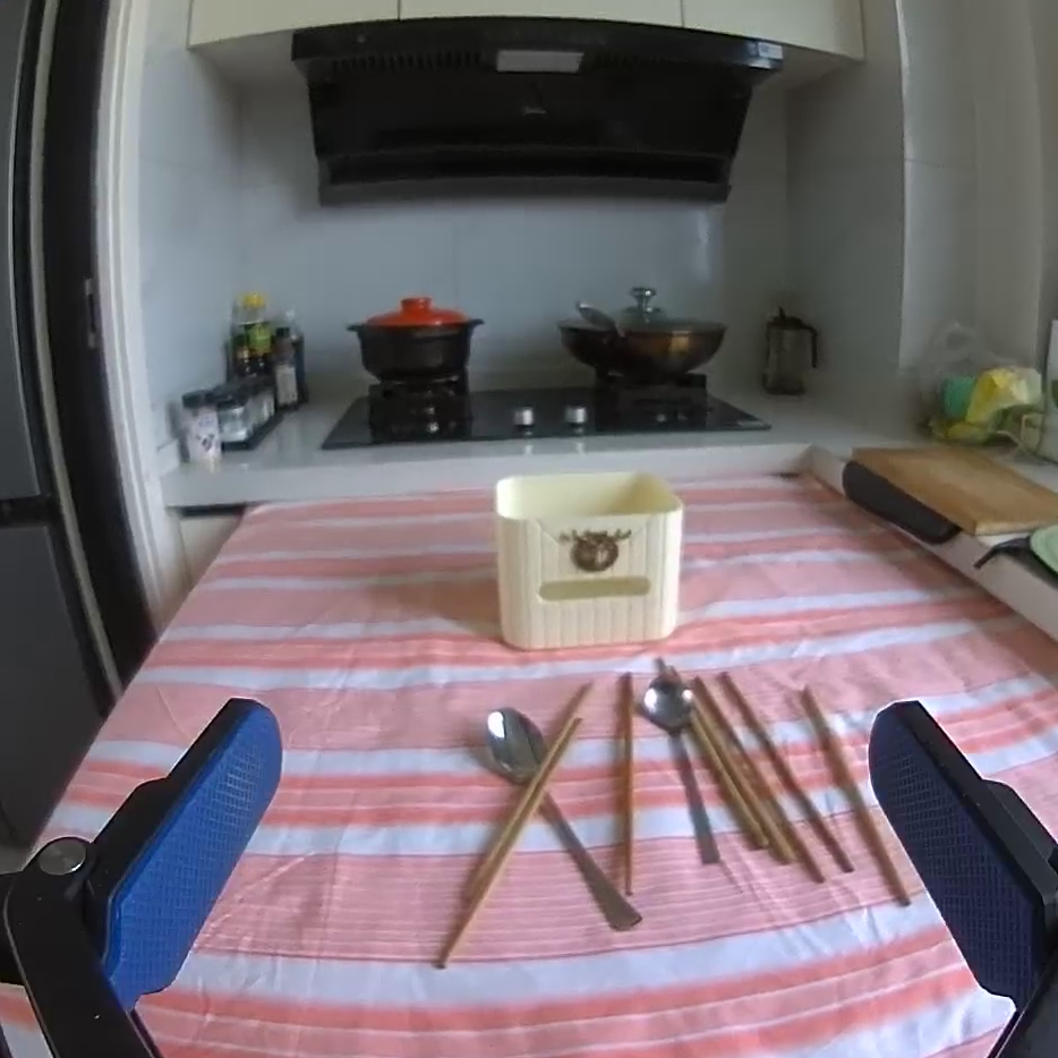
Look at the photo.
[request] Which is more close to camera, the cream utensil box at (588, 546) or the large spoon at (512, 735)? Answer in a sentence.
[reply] The large spoon is closest.
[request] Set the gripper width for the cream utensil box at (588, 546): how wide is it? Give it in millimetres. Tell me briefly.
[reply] Looks like 156 mm.
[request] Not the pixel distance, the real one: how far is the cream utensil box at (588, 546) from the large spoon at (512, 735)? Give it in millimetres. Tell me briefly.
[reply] Around 182 mm, point to point.
